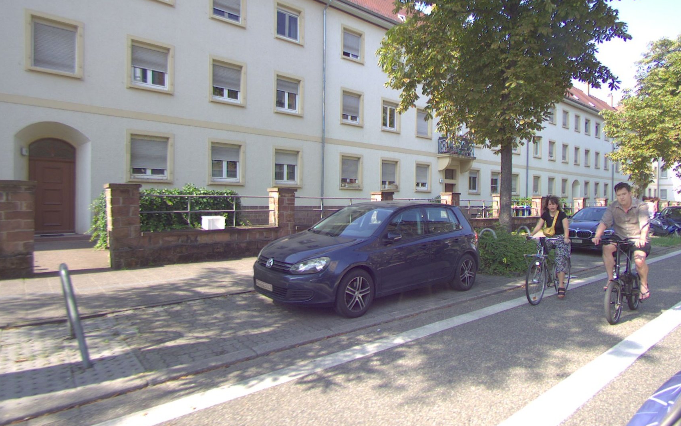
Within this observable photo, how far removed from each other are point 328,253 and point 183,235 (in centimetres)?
469

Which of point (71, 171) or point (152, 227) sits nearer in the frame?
point (152, 227)

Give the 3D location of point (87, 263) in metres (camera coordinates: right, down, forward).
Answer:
(-5.14, 0.98, 8.15)

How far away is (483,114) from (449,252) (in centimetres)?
452

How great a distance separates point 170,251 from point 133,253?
0.70 meters

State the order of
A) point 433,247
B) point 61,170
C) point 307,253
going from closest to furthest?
point 307,253, point 433,247, point 61,170

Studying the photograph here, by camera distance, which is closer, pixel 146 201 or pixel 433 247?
pixel 433 247

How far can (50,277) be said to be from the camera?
22.3 ft

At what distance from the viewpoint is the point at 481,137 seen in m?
9.29

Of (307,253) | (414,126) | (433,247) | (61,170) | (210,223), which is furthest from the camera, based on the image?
(414,126)

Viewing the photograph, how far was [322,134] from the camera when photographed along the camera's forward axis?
1805cm

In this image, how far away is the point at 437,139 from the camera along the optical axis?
76.5 ft

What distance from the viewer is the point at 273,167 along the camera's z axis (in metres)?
16.5

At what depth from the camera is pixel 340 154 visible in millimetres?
18735

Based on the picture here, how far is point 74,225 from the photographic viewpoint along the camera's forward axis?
12800 millimetres

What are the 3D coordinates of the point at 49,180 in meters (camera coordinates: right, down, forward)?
(-9.07, -0.99, 12.43)

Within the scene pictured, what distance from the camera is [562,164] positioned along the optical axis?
113ft

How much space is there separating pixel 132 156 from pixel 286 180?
6039mm

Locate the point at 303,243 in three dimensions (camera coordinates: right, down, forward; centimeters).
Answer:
(-51, 39, 541)

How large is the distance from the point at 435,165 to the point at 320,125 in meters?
8.49

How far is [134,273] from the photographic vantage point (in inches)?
283

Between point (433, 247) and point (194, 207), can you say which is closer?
point (433, 247)

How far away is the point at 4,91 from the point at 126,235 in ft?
23.8
